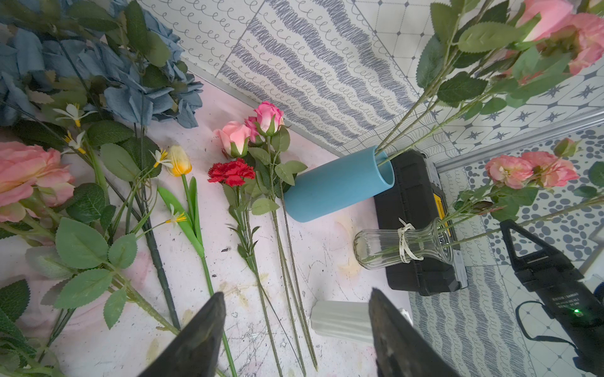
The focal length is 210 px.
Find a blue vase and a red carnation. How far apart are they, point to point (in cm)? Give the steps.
Blue vase: pixel (349, 179), depth ≈ 35.3 cm
Red carnation: pixel (229, 173), depth ≈ 32.6 cm
Gap across the image ≈ 19.1 cm
Depth gap = 35.3 - 32.6 = 2.7 cm
Distance = sqrt(gap across the image^2 + depth gap^2) = sqrt(19.1^2 + 2.7^2) = 19.3 cm
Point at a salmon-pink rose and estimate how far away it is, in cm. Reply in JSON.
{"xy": [51, 176], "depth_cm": 19.4}
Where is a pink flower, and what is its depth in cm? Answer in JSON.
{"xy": [508, 169], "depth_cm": 42.5}
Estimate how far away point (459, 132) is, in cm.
64.7
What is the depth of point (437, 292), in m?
0.577
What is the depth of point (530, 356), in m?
0.559
